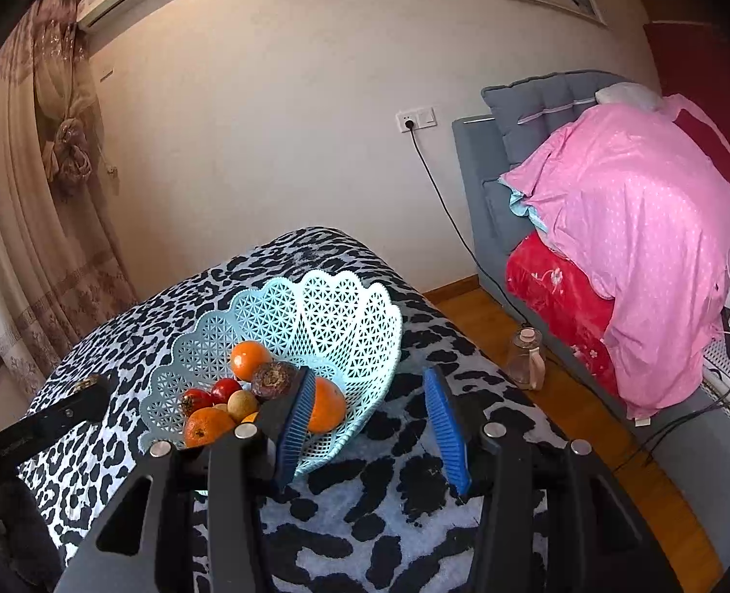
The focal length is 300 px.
the spot at x=165, y=182 vs the spot at x=348, y=463 nearer: the spot at x=348, y=463
the spot at x=209, y=262 vs the spot at x=313, y=484 nearer: the spot at x=313, y=484
camera-to-spot at x=385, y=132 distance: 1.138 metres
depth to the spot at x=204, y=262: 1.218 metres
3D dist the spot at x=469, y=79 to the spot at x=348, y=463: 1.529 metres
depth at the spot at x=469, y=79: 1.068 metres
d(the spot at x=204, y=262, the spot at x=313, y=484): 1.301 metres
